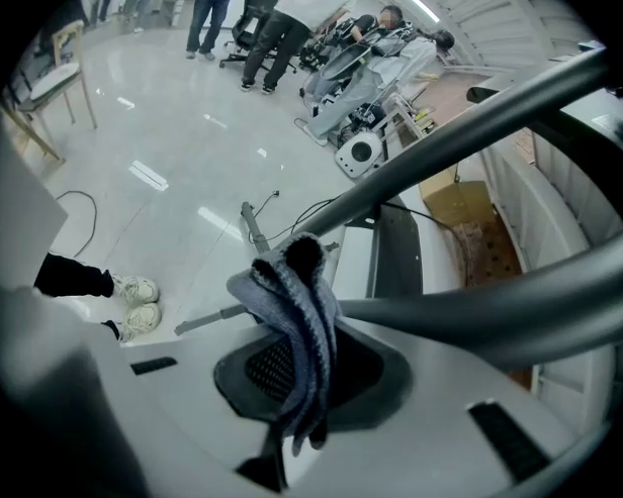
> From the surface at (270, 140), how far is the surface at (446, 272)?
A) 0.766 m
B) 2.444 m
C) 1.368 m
C
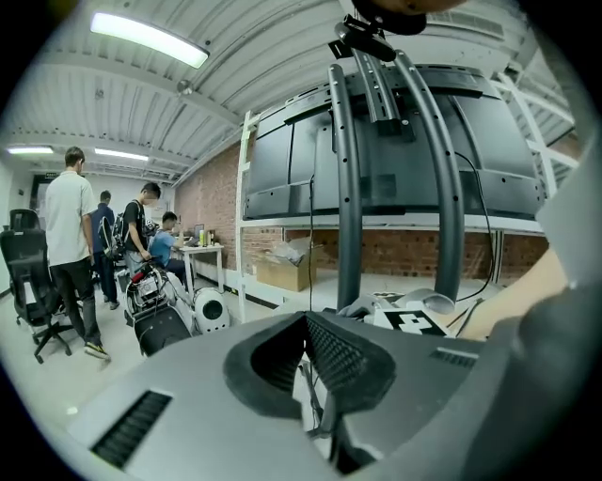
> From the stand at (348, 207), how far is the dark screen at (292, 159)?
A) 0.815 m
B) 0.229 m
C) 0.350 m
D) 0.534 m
C
